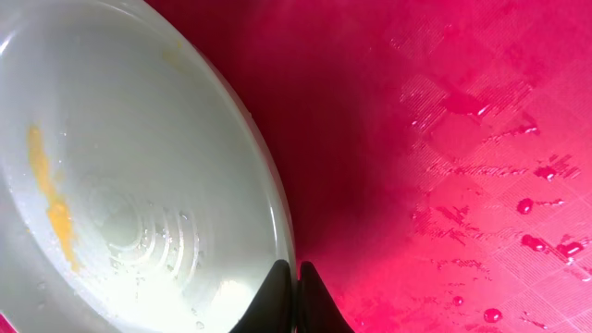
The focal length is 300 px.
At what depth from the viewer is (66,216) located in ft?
0.48

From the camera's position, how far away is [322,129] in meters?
0.09

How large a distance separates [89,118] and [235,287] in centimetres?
9.1

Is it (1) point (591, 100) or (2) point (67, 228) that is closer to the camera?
(1) point (591, 100)

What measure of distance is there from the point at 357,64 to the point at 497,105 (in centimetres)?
3.6

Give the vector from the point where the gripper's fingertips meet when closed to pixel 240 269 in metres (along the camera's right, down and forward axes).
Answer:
(-0.020, 0.005, 0.021)

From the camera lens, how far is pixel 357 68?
0.08m

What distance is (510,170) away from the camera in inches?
3.00

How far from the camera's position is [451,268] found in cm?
8.9

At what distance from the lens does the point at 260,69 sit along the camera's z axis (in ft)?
0.30

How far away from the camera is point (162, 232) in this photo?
0.415 feet

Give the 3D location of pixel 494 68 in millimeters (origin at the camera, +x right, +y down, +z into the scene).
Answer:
(48, -23, 71)

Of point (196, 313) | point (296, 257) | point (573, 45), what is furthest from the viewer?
point (196, 313)

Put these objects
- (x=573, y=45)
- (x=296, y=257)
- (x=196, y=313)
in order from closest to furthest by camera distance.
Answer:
(x=573, y=45) < (x=296, y=257) < (x=196, y=313)

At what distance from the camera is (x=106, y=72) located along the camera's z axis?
11.3cm

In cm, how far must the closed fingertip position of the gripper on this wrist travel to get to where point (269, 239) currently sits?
1.8

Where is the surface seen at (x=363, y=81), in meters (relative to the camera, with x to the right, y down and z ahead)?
(0.019, -0.023, 0.083)

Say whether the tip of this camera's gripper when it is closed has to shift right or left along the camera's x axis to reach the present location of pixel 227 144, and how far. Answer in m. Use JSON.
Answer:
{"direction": "left", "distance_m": 0.023}

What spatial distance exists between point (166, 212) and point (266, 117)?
2.42 inches

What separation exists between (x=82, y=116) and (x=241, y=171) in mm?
75

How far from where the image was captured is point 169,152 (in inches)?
4.46

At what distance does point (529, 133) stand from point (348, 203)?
5.0 centimetres

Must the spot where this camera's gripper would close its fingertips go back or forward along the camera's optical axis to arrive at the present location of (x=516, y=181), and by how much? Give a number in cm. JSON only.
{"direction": "back", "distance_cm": 1.8}

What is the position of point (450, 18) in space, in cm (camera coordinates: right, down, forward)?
(3.8, -3.6, 7.2)

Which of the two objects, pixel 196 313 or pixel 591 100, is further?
pixel 196 313

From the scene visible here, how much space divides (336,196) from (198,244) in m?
0.06

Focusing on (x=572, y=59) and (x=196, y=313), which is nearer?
(x=572, y=59)
